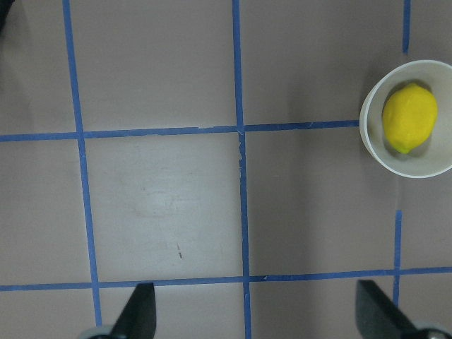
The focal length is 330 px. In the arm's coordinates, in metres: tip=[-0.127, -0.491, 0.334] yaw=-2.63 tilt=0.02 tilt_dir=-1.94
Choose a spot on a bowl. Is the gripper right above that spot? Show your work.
Bowl: at (429, 160)
Where the gripper would land: (234, 185)
Offset right in the image ≈ 0.277 m
Offset up in the image ≈ 0.035 m
Image right, in the arm's axes = (cos(yaw), sin(yaw)) = (cos(-2.63), sin(-2.63)) = (-0.872, -0.490)
Image up, in the arm's axes = (-sin(yaw), cos(yaw)) = (0.490, -0.872)
Move = offset right × image right + offset up × image up = 0.277 × (-0.872, -0.490) + 0.035 × (0.490, -0.872) = (-0.224, -0.166) m
Target = tip + move = (-0.127, -0.491) + (-0.224, -0.166) = (-0.351, -0.657) m
Distance to move = √((-0.224)² + (-0.166)²) = 0.279 m
Lined up (within 0.02 m)? 0.279 ≥ 0.02, so no
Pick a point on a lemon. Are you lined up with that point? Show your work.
Lemon: at (410, 111)
Where the gripper would land: (234, 185)
Offset right in the image ≈ 0.231 m
Offset up in the image ≈ 0.103 m
Image right, in the arm's axes = (cos(yaw), sin(yaw)) = (cos(-2.63), sin(-2.63)) = (-0.872, -0.490)
Image up, in the arm's axes = (-sin(yaw), cos(yaw)) = (0.490, -0.872)
Move = offset right × image right + offset up × image up = 0.231 × (-0.872, -0.490) + 0.103 × (0.490, -0.872) = (-0.151, -0.203) m
Target = tip + move = (-0.127, -0.491) + (-0.151, -0.203) = (-0.278, -0.694) m
Distance to move = √((-0.151)² + (-0.203)²) = 0.253 m
Lined up (within 0.02 m)? 0.253 ≥ 0.02, so no
